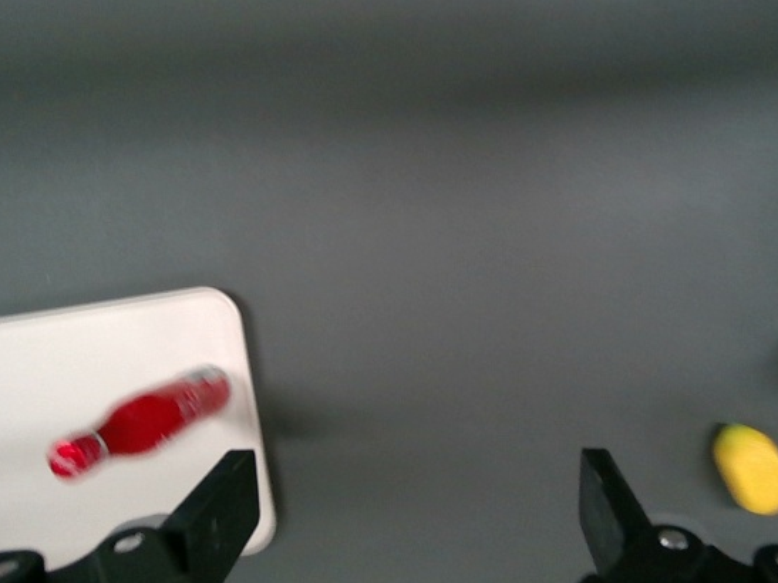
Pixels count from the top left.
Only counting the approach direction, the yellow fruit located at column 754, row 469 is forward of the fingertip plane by 30.9 cm.
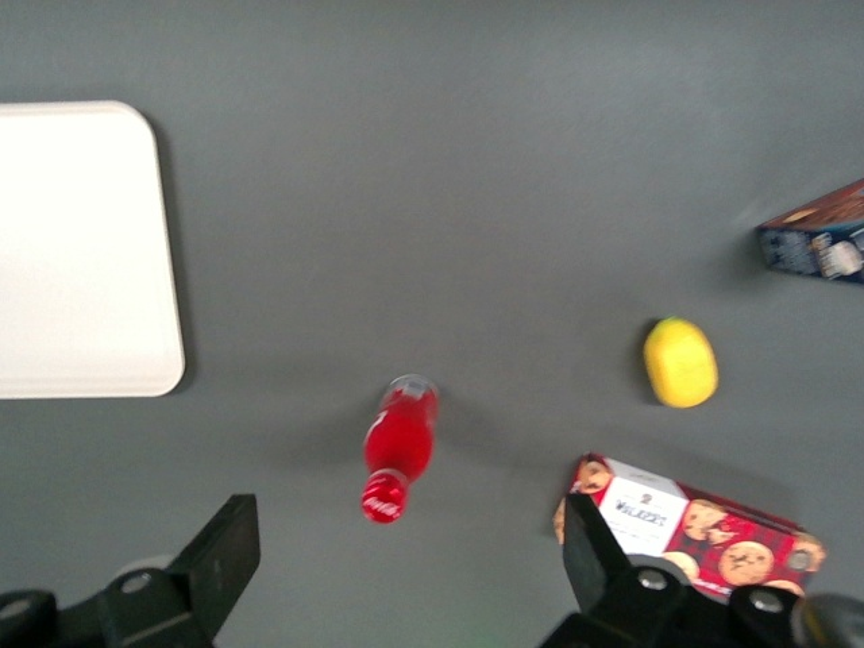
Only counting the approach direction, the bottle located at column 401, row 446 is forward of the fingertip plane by 21.4 cm.
